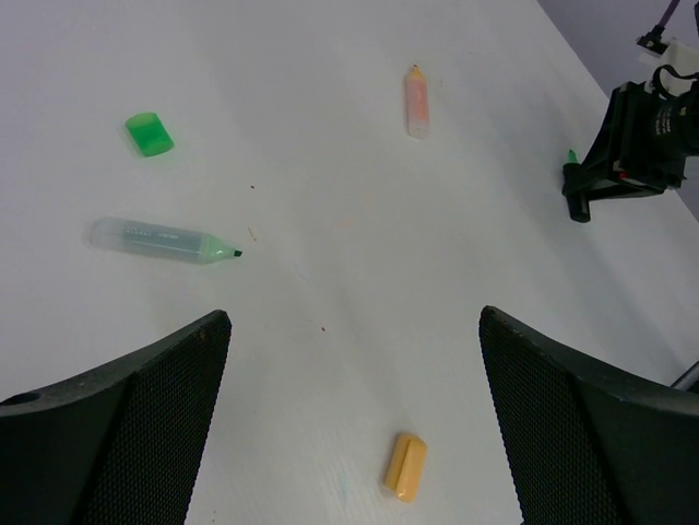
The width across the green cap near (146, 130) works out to 3 cm.
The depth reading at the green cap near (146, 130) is 35 cm.
